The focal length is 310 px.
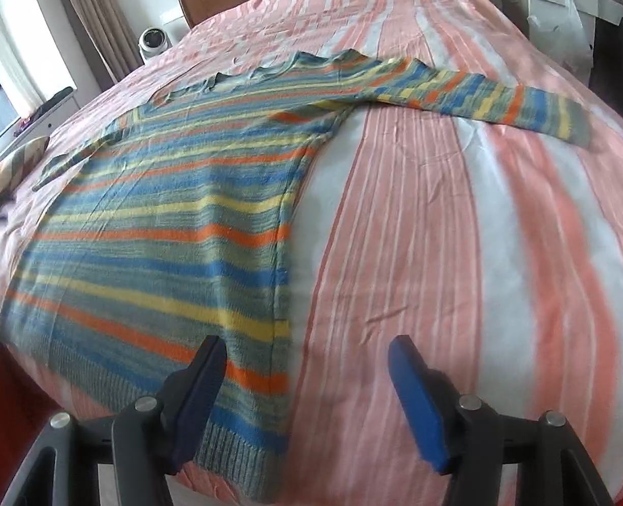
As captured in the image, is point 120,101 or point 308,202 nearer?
point 308,202

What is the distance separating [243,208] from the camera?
0.202 m

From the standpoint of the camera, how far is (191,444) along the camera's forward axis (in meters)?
0.067

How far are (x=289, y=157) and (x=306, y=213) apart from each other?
0.063 metres

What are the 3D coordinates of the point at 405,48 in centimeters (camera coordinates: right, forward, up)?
(14.9, 40.7, 32.6)

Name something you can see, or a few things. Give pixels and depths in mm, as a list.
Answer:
- bed [478, 267]: 143 mm

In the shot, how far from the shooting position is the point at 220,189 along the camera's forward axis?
21.8 centimetres

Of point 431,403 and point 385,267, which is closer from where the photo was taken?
point 431,403

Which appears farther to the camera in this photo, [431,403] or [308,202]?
[308,202]

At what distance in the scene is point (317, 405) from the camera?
0.127 meters

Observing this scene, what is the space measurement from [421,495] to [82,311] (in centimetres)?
24.5

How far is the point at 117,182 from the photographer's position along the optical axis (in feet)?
0.981

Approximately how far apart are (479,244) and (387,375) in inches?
3.33

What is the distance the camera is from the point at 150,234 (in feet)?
0.697

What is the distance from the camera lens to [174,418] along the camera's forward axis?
6.5cm

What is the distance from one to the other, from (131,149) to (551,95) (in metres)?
0.519

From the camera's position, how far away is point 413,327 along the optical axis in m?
0.135

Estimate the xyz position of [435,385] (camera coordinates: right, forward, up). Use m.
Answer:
(0.036, 0.081, -0.038)
